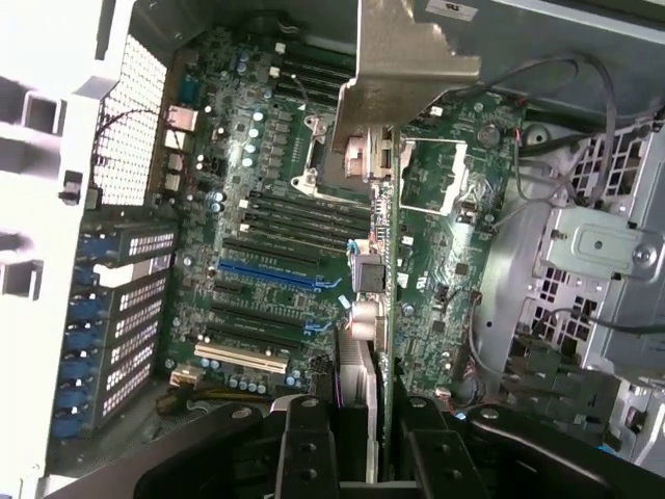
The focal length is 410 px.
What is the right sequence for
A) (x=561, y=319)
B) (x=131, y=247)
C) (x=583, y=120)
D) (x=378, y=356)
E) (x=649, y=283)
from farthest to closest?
(x=583, y=120) > (x=561, y=319) > (x=649, y=283) > (x=131, y=247) > (x=378, y=356)

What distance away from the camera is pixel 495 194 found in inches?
14.85

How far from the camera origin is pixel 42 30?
373 mm

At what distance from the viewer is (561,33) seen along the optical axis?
251mm

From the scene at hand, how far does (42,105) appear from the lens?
1.123 ft

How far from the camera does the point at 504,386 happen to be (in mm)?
346

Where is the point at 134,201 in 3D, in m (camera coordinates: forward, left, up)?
(0.319, 0.154, 0.042)

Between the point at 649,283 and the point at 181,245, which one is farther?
the point at 181,245

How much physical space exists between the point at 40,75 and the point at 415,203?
0.368 m

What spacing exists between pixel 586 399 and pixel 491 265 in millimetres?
137

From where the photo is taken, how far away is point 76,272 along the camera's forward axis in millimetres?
255

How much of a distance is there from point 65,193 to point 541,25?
0.964 feet

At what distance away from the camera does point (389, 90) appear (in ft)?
0.282

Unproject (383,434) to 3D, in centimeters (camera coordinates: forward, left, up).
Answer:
(11.3, -1.5, -5.0)

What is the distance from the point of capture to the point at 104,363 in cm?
28.1

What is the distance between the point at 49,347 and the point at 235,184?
19.6 cm

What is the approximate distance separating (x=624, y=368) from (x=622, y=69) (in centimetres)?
21.2

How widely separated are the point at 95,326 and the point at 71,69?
10.23 inches

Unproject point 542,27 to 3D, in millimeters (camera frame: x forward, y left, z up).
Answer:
(249, -130, 140)

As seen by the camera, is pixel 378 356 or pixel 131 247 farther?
pixel 131 247

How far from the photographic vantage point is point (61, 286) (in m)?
0.229

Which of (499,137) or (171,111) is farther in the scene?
(499,137)

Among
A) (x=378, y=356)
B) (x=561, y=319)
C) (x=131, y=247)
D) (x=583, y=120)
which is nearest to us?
(x=378, y=356)
